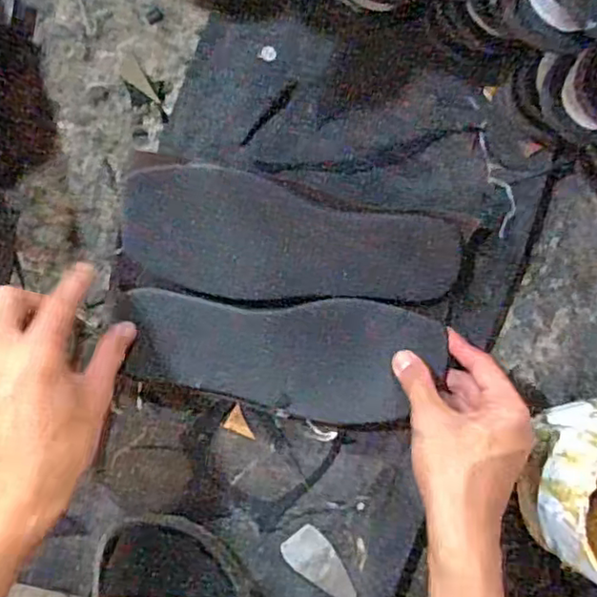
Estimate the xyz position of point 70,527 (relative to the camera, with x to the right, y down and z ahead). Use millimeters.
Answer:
(-166, 167, 451)

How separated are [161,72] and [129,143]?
0.194 ft

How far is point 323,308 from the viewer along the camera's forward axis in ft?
1.58

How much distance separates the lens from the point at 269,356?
476 millimetres

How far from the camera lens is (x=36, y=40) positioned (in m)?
0.45

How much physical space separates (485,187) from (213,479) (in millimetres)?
309

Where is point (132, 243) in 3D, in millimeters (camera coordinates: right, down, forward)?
(-121, -40, 450)

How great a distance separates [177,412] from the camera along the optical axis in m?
0.46

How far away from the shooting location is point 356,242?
48.8cm

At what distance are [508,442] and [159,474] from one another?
247 mm

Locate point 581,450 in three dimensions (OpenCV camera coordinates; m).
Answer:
(0.185, 0.099, 0.405)

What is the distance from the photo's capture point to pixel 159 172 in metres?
0.45

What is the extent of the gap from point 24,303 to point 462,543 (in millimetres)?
301

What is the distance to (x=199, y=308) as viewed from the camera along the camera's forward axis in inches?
18.50

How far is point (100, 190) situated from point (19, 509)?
0.24m

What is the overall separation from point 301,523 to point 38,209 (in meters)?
0.31

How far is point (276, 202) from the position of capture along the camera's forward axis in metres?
0.48

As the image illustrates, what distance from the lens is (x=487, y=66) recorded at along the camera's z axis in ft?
1.55
